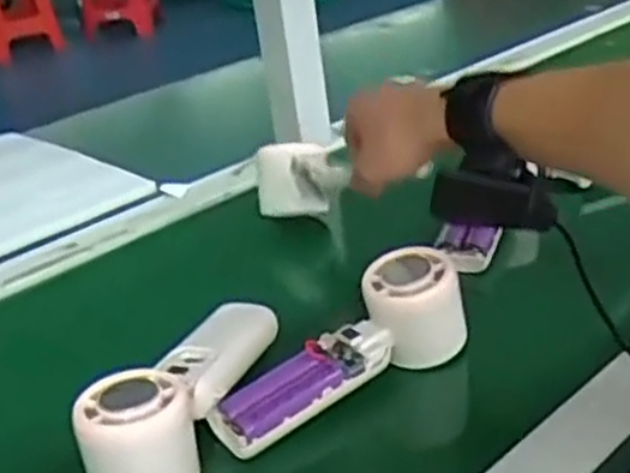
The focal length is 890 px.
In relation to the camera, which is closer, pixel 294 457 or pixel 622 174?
pixel 622 174

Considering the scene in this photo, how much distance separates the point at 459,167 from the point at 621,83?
0.119 metres

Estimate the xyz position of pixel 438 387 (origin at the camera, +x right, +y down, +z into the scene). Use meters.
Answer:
(0.075, 0.091, 0.535)

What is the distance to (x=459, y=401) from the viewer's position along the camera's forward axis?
54.5 cm

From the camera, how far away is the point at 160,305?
0.693 metres

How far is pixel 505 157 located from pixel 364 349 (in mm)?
136

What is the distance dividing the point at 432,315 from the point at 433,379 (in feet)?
0.144

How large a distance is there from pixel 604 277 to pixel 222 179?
356mm

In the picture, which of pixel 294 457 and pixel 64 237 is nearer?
pixel 294 457

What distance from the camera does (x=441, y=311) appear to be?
51.9 centimetres

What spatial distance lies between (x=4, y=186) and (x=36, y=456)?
429mm

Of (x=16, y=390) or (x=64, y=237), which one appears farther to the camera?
(x=64, y=237)

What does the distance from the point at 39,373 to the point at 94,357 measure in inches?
1.59

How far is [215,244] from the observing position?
0.716 m

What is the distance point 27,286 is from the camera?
26.19 inches

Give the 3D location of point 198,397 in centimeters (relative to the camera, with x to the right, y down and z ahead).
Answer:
(-6.3, 8.8, 49.3)

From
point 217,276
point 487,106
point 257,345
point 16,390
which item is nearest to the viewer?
point 487,106

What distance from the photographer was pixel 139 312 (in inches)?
27.10

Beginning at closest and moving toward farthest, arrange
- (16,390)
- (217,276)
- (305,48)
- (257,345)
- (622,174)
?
1. (622,174)
2. (257,345)
3. (16,390)
4. (217,276)
5. (305,48)

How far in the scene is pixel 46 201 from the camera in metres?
0.829

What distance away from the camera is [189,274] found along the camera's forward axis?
2.319 ft

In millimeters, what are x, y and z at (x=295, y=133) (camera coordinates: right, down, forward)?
(-18, -97, 852)

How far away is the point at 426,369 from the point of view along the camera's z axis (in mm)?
533
